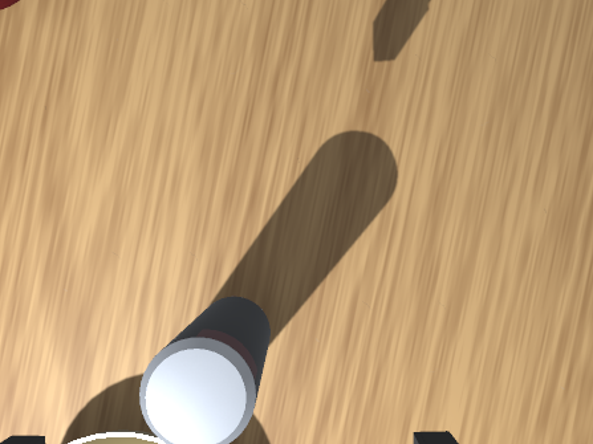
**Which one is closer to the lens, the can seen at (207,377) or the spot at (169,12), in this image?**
can seen at (207,377)

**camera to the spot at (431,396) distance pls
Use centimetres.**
34.1

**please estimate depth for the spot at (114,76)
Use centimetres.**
34.3

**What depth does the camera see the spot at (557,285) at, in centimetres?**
34.2

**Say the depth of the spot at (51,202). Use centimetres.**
34.2

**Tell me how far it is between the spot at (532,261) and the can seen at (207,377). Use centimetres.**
25.8

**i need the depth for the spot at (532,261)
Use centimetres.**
34.2

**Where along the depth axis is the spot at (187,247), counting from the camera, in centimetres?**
34.2

